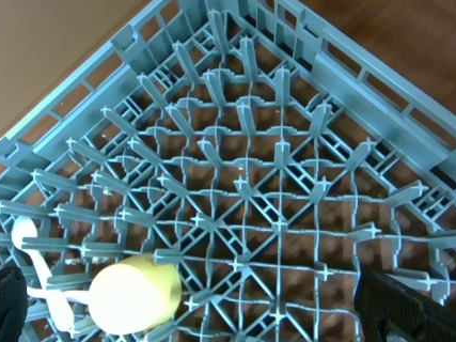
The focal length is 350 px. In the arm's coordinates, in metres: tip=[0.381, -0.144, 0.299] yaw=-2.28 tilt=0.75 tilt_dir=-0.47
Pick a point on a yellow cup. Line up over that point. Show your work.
Yellow cup: pixel (136, 290)
Spot straight below the gripper: (251, 269)
Gap right in the picture ≈ -0.091 m
Gap up in the picture ≈ -0.016 m
Picture right, in the arm's axes = (cos(yaw), sin(yaw)) = (cos(-2.28), sin(-2.28)) = (-0.651, -0.759)
Picture up, in the arm's axes = (-sin(yaw), cos(yaw)) = (0.759, -0.651)
Move = gap right × picture right + gap up × picture up = -0.091 × (-0.651, -0.759) + (-0.016) × (0.759, -0.651) = (0.047, 0.079) m
New position = tip + move = (0.381, -0.144) + (0.047, 0.079) = (0.428, -0.065) m
Distance to move = √(0.047² + 0.079²) = 0.092 m
Lined up before moving (within 0.02 m)? 0.092 ≥ 0.02, so no
